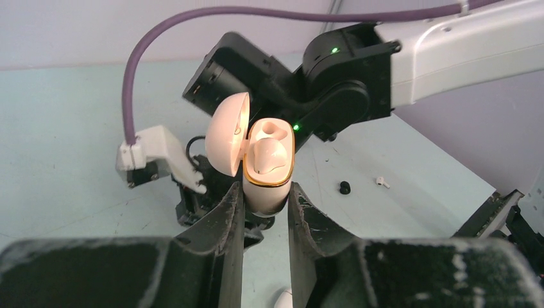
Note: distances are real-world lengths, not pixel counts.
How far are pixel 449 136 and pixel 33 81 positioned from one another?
98.1 cm

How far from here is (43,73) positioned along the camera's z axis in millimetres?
548

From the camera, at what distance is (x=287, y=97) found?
22.4 centimetres

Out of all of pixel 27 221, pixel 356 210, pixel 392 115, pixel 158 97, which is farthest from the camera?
pixel 392 115

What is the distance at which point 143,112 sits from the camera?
53.8cm

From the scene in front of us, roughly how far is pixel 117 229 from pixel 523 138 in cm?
84.9

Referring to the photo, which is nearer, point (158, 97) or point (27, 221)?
point (27, 221)

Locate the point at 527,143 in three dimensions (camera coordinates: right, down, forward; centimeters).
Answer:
(59.0, -2.6, 63.7)

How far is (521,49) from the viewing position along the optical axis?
0.196 meters

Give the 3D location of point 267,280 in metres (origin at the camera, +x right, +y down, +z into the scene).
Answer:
(-0.008, 0.166, 0.363)

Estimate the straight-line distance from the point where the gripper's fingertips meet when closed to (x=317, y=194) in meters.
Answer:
0.363

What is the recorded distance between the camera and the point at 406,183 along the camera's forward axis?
58.8cm

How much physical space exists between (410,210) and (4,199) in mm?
639

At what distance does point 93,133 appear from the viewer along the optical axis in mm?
470

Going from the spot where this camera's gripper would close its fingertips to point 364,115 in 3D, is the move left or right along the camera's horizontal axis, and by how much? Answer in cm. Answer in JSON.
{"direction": "right", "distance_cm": 7.4}

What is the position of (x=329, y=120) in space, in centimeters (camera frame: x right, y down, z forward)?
(4.4, -2.7, 21.8)

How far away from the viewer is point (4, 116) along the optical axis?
44.7 centimetres

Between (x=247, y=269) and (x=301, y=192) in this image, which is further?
(x=247, y=269)

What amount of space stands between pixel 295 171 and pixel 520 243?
0.360 metres

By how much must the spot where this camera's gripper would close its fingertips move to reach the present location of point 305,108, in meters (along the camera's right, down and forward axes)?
(0.028, -0.055, 0.072)

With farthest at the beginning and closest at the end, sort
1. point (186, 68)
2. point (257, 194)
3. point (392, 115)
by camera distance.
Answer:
point (392, 115)
point (186, 68)
point (257, 194)

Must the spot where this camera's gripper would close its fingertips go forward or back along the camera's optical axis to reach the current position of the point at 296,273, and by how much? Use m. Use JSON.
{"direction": "back", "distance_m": 0.047}

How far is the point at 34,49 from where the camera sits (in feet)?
1.763

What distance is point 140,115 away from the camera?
53.2 centimetres

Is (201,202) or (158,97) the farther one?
(158,97)

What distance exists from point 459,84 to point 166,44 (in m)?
0.665

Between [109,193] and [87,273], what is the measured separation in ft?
1.394
